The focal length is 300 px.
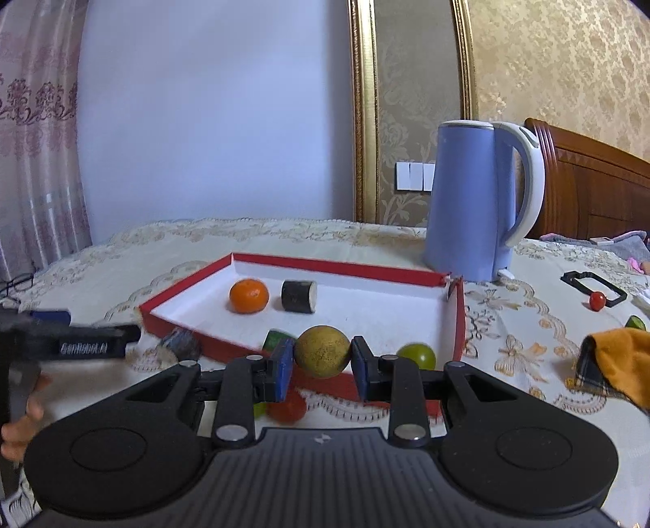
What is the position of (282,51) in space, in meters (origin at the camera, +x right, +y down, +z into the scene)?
(-0.134, -0.767, 0.856)

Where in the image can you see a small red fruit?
(597, 301)

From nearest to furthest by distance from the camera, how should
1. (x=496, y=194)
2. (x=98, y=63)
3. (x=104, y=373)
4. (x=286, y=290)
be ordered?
(x=104, y=373), (x=286, y=290), (x=496, y=194), (x=98, y=63)

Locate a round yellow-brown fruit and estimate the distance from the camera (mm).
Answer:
(322,349), 130 mm

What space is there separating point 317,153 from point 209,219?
17.08 inches

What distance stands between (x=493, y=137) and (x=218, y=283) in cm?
43.6

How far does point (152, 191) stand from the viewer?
1.062 metres

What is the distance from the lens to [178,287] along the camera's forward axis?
349mm

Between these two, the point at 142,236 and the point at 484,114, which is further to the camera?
the point at 484,114

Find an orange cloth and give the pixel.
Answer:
(618, 366)

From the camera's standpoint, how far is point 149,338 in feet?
0.968

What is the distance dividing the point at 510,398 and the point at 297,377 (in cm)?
18.0

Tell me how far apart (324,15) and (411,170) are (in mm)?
651

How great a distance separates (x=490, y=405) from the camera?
60mm

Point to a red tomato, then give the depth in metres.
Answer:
(287, 408), 0.191 metres

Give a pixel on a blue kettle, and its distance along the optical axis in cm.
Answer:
[479,203], 37.2 cm

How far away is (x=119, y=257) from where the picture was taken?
1.858 ft

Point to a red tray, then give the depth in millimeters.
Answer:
[349, 266], 387 millimeters

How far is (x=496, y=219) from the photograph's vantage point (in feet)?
1.215

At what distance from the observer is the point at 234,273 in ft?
1.468

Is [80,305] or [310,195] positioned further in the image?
[310,195]

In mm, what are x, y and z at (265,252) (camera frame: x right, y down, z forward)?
(-99, -34, 540)

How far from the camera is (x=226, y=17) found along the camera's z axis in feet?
2.630
